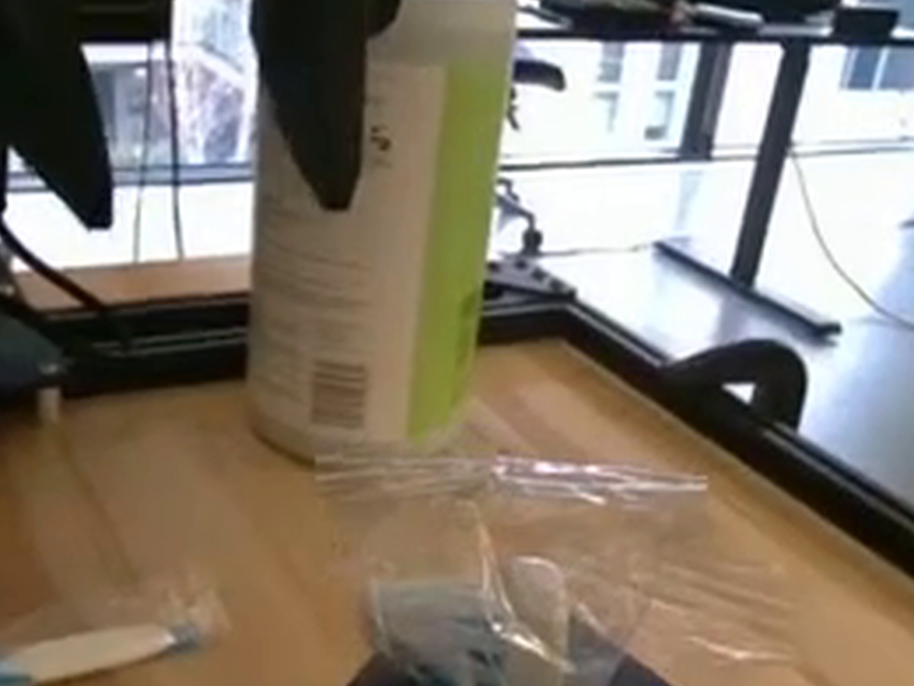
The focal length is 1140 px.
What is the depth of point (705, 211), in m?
3.728
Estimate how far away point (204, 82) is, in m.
3.096
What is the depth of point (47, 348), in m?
0.549
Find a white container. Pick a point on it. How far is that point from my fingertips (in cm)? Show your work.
Where the fingertips would meet: pixel (503, 650), depth ≈ 10.9 cm
White container: pixel (376, 267), depth ≈ 48.0 cm
Forward = object depth − fingertip depth = 48.0 − 10.9 = 37.1 cm
Right of the fingertips ≈ -1.8 cm
Down from the fingertips ≈ -9.8 cm
Distance = √(forward² + right² + down²) = √(37.1² + (-1.8)² + (-9.8)²) = 38.4 cm
